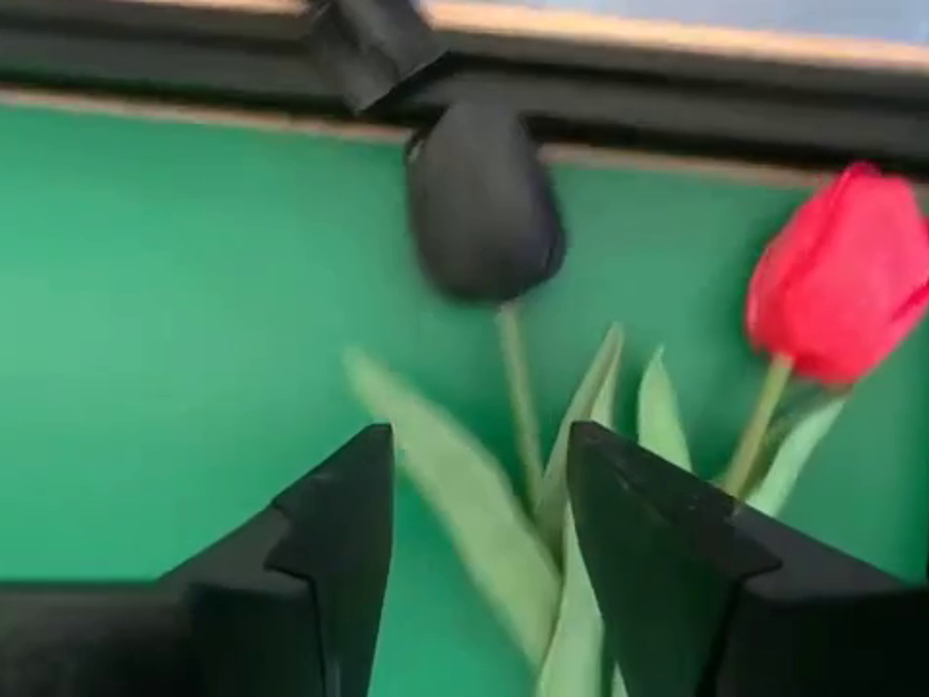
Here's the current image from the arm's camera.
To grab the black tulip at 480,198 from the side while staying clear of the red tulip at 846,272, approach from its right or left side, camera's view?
Left.
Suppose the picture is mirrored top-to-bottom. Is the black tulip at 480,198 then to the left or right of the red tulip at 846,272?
Left.
